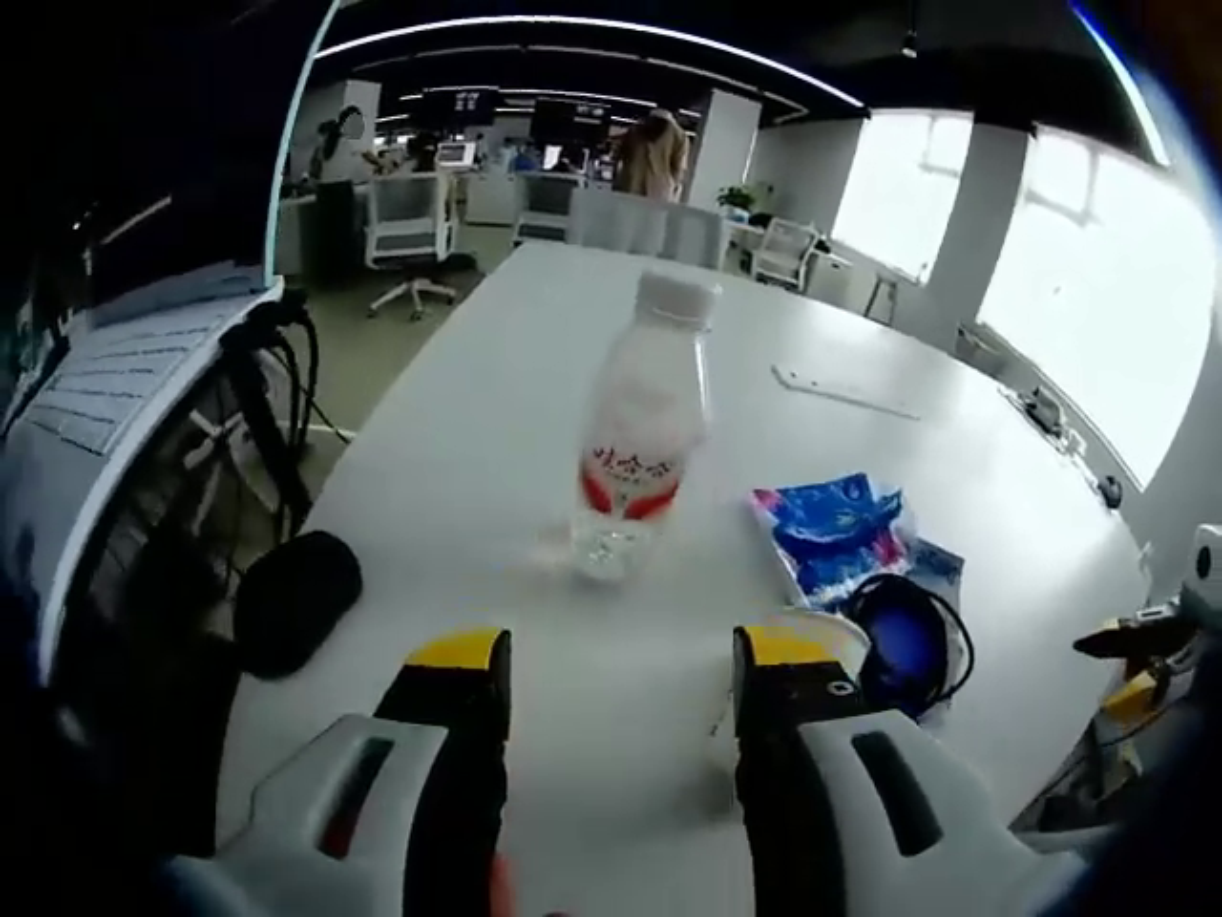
Side to side, the width of the bottle is about 5 cm.
Measured from the camera, the bottle is 15 cm away.
